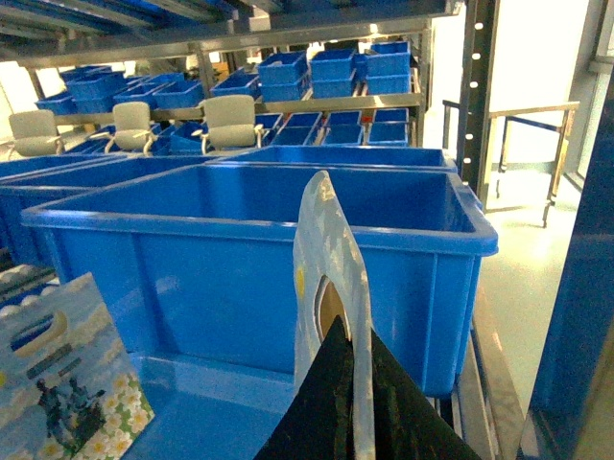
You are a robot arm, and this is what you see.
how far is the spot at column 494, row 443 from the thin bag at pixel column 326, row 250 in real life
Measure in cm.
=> around 30.8 centimeters
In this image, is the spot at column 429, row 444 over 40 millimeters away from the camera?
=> yes
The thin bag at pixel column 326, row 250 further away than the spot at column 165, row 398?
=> no
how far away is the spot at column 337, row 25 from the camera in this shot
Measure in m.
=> around 1.030 meters
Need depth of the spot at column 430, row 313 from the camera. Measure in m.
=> around 0.332 meters
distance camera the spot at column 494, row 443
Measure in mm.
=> around 323 millimeters
